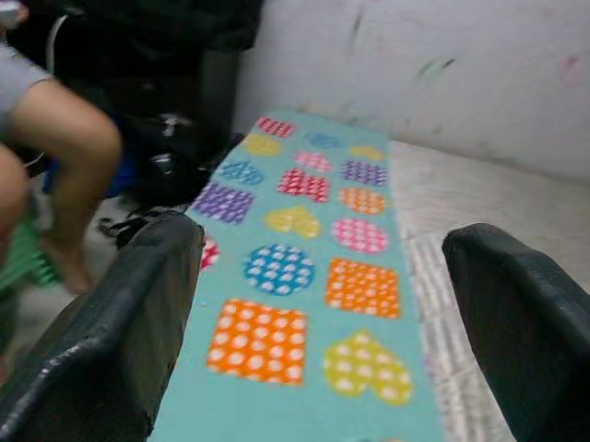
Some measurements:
Input: Let me know the depth of pixel (240,157). Give it in m. Just the number.
Output: 1.017
Input: Can you tell me whether pixel (541,417) or pixel (56,18) is closer to the camera?
Output: pixel (541,417)
Input: How far is pixel (240,157) away from pixel (54,238)? Give it in m. Just the number.
Output: 0.496
Input: What's the camera's distance to pixel (54,238)? Give it in m. Just the number.
Output: 0.921
